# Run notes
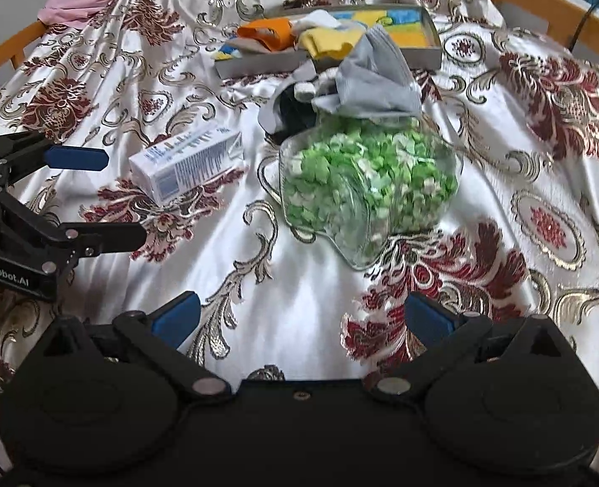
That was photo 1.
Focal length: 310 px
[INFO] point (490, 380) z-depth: 5.4 cm
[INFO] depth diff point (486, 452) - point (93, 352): -2.8 cm
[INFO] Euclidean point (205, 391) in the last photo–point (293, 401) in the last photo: 1.8 cm
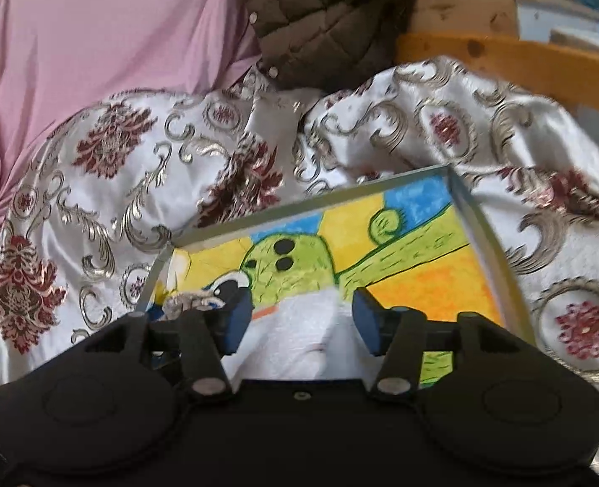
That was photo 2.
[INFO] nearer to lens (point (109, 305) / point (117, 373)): point (117, 373)
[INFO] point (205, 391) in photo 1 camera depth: 5.8 cm
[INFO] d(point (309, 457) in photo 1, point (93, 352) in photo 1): 6.1 cm
